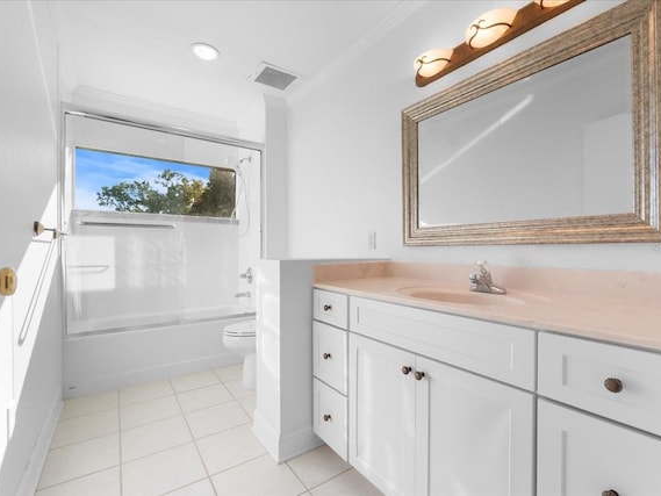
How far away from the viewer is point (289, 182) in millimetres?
2841

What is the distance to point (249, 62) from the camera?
2.31 m

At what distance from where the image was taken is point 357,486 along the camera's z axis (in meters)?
1.31

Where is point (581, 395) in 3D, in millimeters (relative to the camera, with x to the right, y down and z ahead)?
(547, 321, 651)

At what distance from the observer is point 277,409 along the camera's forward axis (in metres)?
1.50

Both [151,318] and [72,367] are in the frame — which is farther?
[151,318]

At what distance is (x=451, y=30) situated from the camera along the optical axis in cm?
154

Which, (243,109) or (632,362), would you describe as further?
(243,109)

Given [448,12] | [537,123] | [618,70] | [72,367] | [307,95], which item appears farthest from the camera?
[307,95]

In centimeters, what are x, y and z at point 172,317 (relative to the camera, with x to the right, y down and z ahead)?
(-136, 60, 270)

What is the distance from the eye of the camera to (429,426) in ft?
3.23

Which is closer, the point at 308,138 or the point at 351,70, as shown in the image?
the point at 351,70

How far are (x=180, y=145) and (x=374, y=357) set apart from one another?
8.96 ft

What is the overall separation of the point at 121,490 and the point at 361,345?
1.17 m

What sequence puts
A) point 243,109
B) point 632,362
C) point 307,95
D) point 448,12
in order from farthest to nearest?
1. point 243,109
2. point 307,95
3. point 448,12
4. point 632,362

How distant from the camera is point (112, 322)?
2493 millimetres

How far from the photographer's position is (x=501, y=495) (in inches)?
31.3

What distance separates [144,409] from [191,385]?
0.37 m

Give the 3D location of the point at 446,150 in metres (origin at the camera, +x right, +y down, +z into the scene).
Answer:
(0.60, -0.50, 1.57)

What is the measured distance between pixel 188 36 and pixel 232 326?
2.02 meters

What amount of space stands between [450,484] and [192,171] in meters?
3.02

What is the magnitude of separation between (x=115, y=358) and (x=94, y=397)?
263 millimetres

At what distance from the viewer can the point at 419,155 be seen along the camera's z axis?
1.69 metres
